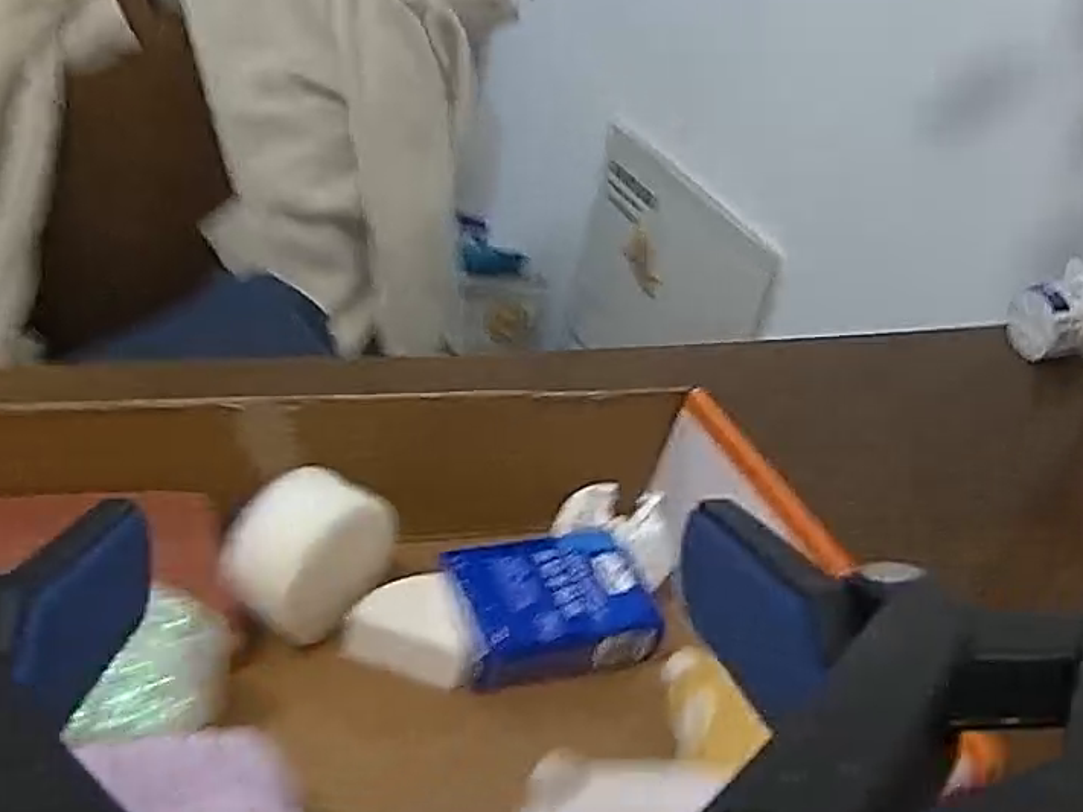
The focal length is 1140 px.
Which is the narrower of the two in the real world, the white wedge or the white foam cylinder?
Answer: the white wedge
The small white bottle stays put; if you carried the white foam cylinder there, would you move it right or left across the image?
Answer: right
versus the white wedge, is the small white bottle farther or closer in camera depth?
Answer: farther
